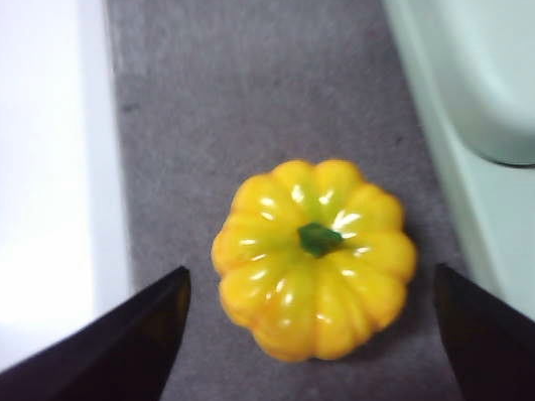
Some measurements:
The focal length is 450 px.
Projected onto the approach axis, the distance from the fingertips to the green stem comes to 4 cm.
